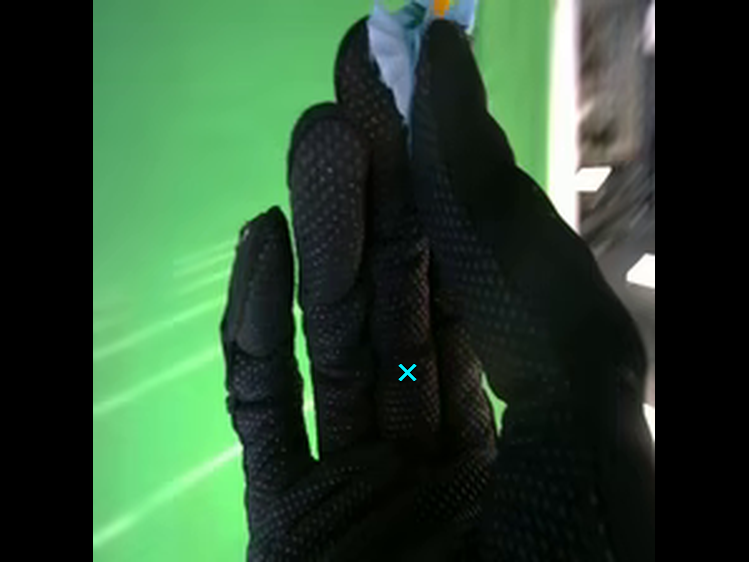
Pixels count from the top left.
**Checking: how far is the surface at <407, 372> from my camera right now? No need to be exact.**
Somewhere near 10 centimetres.

